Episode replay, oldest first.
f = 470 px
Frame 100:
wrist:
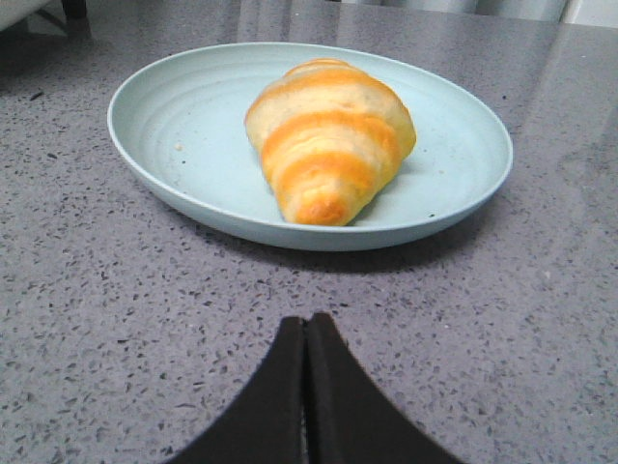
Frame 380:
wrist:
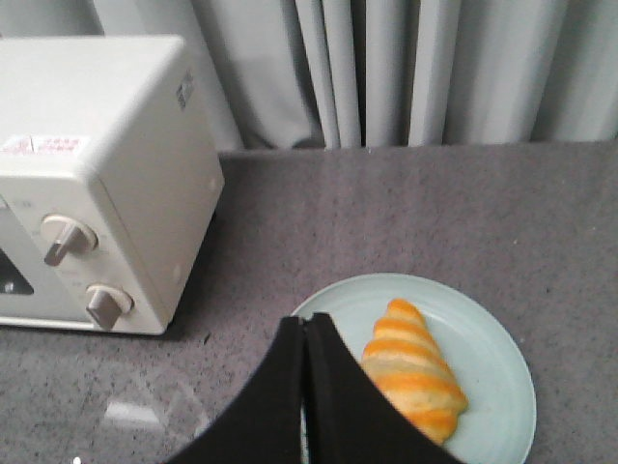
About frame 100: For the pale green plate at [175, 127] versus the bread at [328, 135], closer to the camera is the bread.
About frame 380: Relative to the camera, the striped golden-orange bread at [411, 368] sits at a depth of 341 mm.
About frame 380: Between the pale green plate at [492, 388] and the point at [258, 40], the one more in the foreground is the pale green plate at [492, 388].
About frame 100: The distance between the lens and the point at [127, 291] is 177 mm.
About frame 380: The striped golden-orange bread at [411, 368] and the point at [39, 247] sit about 280 mm from each other.
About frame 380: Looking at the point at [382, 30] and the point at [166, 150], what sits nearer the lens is the point at [166, 150].
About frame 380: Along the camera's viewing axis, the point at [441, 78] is 573 mm out.
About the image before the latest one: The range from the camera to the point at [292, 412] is 74 mm.
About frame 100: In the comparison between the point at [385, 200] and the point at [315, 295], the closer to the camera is the point at [315, 295].
